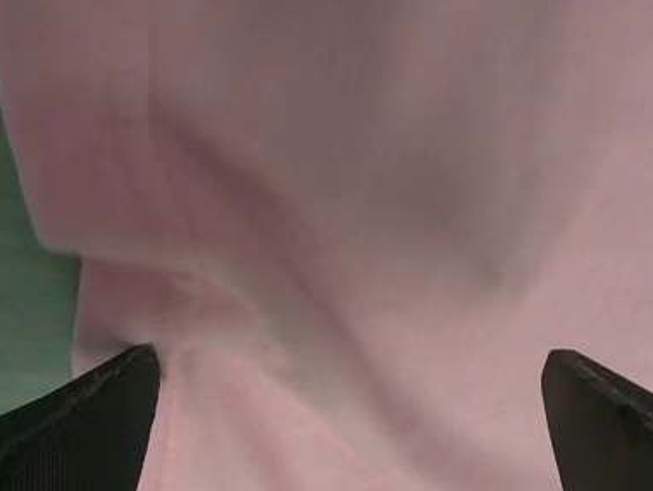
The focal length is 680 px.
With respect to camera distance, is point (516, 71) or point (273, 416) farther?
point (273, 416)

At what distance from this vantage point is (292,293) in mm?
152

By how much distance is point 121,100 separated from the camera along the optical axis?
0.123 metres

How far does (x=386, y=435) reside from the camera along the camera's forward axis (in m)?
0.184

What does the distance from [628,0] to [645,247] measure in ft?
0.214

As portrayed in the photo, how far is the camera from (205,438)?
6.77 inches

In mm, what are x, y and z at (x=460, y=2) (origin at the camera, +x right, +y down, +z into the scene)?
(24, -44, 122)

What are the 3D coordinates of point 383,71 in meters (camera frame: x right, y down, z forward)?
(0.011, -0.032, 0.127)

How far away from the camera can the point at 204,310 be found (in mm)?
149

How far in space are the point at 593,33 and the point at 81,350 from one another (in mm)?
125

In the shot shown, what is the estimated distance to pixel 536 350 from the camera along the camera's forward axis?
180 millimetres

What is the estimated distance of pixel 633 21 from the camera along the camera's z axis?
0.131 metres

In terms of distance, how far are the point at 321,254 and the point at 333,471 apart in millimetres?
74

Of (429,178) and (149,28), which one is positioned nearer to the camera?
(149,28)

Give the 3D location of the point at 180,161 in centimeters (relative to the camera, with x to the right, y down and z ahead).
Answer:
(-2.8, -1.6, 13.1)

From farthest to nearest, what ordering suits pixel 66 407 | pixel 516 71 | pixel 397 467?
pixel 397 467, pixel 516 71, pixel 66 407

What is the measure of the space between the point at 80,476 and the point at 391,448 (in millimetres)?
102

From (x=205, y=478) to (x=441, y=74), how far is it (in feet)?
0.392

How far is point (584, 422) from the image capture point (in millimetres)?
118

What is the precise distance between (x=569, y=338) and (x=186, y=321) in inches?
4.01

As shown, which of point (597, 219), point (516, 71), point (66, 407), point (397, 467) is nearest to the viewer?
point (66, 407)

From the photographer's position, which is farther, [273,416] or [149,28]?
[273,416]

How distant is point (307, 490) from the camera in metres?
0.188
